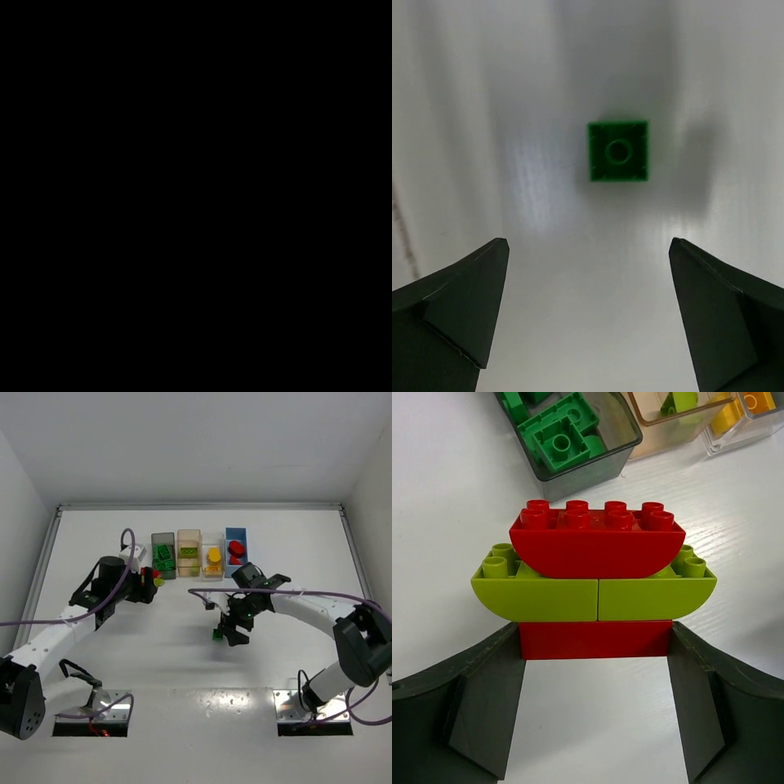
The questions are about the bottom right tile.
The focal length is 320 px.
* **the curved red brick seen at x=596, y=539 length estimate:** 6.1 centimeters
